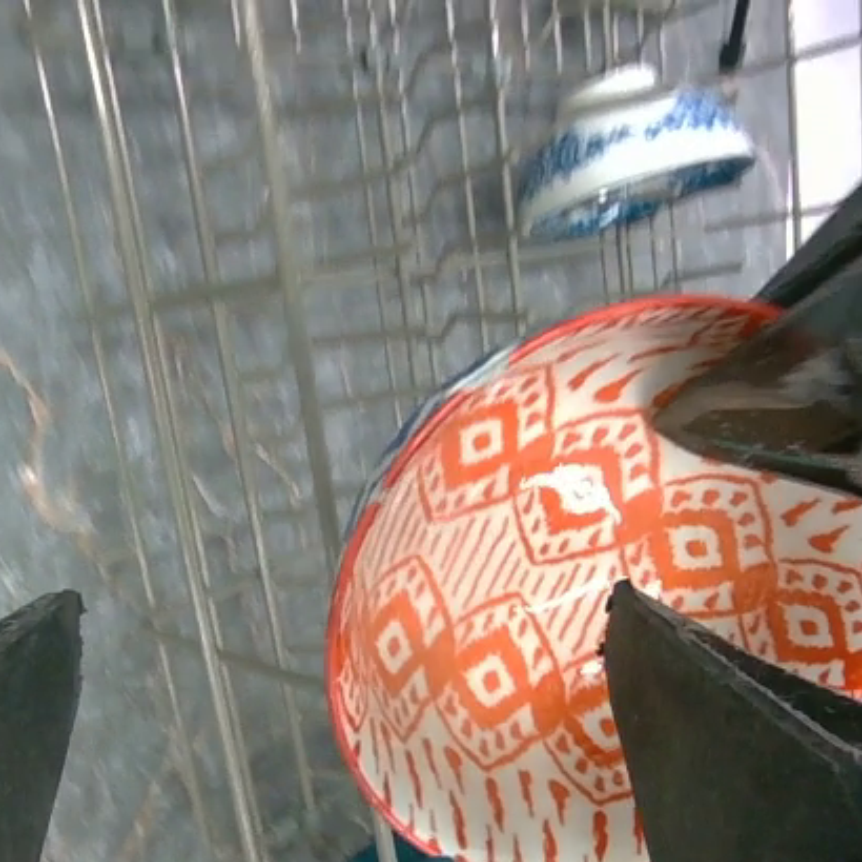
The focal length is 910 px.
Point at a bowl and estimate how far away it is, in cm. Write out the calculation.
Pixel: (650, 146)
Endpoints: (517, 189), (726, 105)
Size in pixels = sqrt((726 - 517)^2 + (189 - 105)^2) = 225 px
True size ≈ 9.9 cm
Depth = focal length * true size / size in pixels = 910 * 9.9 / 225 = 40.0 cm
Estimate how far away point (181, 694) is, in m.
0.389
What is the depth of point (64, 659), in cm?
13.9
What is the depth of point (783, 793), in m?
0.088
